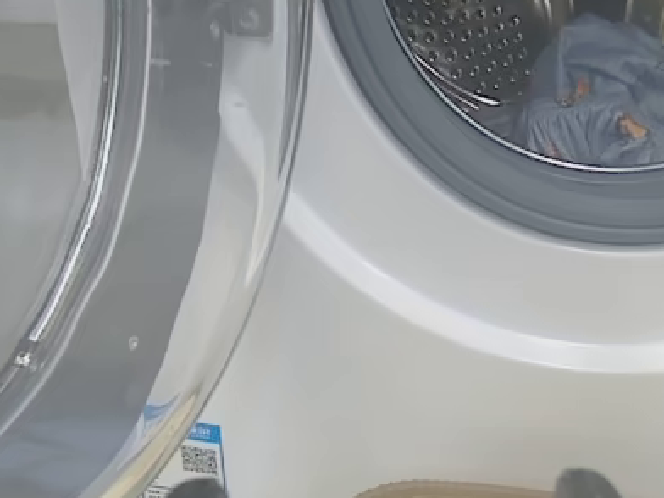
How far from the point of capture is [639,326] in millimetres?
478

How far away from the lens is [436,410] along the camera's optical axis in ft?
1.695

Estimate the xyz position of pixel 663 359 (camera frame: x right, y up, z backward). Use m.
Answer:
(0.195, -0.066, -0.476)

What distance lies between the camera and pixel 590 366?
48.2 centimetres

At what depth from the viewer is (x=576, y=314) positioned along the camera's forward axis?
0.482 m

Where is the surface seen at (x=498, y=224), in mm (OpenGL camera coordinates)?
(93, 13, -463)

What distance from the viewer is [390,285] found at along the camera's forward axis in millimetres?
487

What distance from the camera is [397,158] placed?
0.452 meters

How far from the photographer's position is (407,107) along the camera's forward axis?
44.0 centimetres

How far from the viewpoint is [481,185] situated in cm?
45.2

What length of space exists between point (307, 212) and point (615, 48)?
249 millimetres

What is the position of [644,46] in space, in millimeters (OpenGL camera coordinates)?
(208, 134, -558)

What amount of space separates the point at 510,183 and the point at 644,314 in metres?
0.115

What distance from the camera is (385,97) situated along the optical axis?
435mm
